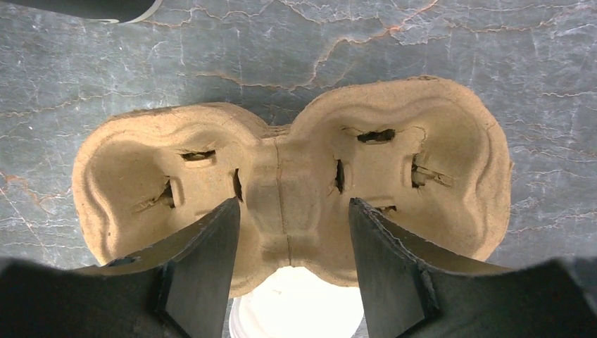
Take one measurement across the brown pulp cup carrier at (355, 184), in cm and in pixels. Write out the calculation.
Actual size ≈ 21.5 cm
Edge pixels: (79, 218), (511, 166)
Size in pixels = √((511 - 79)² + (218 - 166)²) = 435 px
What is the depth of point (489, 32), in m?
0.206
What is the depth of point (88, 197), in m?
0.155
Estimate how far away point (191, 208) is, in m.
0.200
